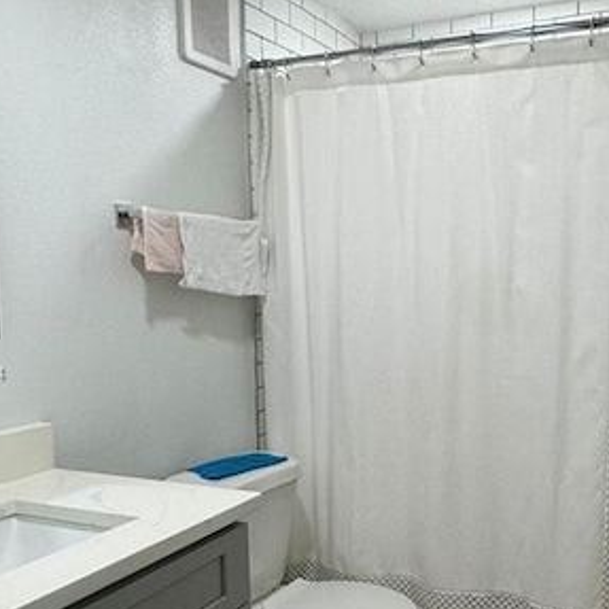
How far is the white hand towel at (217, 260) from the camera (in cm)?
210.9
